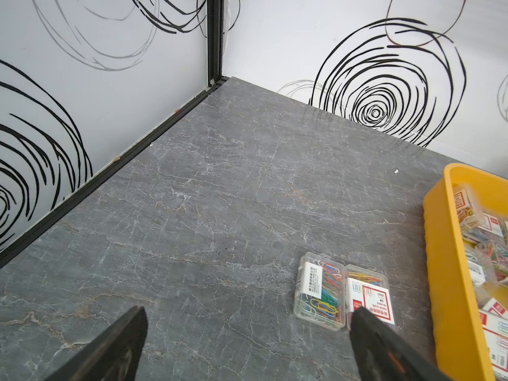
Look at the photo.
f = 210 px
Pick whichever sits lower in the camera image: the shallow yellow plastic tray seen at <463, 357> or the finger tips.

The shallow yellow plastic tray seen at <463, 357> is lower in the camera image.

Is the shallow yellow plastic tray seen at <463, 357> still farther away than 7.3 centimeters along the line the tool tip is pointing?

Nope.

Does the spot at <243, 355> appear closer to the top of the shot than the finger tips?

Nope.

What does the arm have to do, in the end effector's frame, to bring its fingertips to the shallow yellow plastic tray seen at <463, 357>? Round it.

Shift 0.19 meters to the right, 0.12 meters down and 0.04 meters forward.

